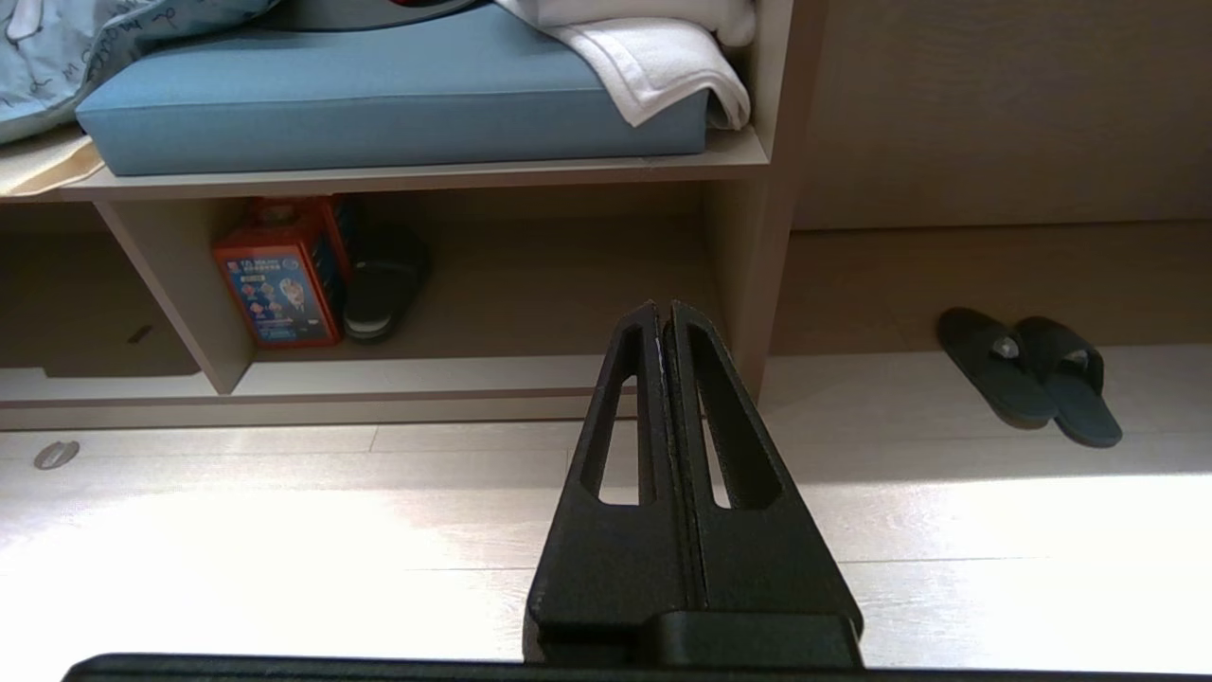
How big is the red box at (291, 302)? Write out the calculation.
Real size ≈ 20.5 cm
Endpoints: (262, 223), (308, 346)
Size in pixels = √((308 - 262)² + (346 - 223)²) = 131 px
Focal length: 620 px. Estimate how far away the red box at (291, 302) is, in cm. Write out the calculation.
Distance = focal length · real size / size in pixels = 620 · 20.5 / 131 = 97.0 cm
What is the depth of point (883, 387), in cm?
100.9
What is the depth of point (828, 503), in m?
0.859
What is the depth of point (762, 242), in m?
0.774
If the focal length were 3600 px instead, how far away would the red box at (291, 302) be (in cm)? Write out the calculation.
Distance = focal length · real size / size in pixels = 3600 · 20.5 / 131 = 563.4 cm
